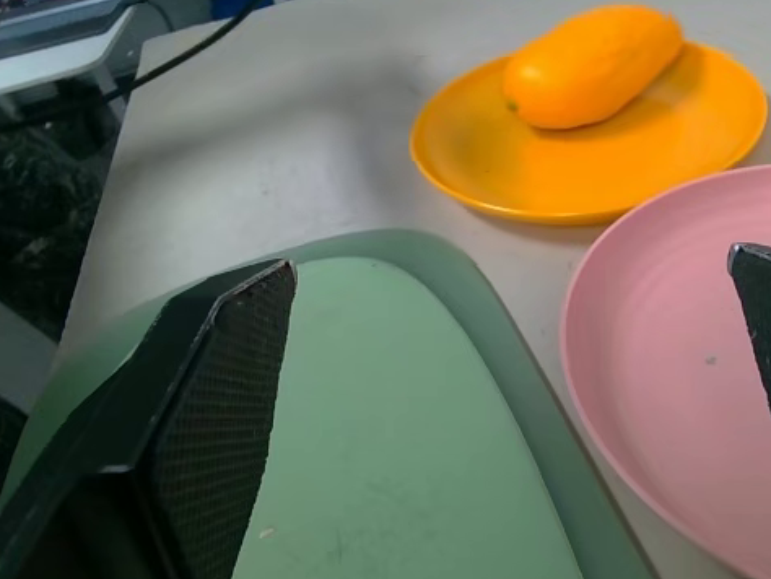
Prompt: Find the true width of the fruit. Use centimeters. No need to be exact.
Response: Best guess: 6 cm.

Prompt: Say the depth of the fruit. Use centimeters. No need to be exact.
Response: I'd estimate 35 cm.

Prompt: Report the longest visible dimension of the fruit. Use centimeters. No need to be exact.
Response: It's about 11 cm long.

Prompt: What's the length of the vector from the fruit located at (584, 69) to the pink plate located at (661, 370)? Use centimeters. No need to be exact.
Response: roughly 18 cm

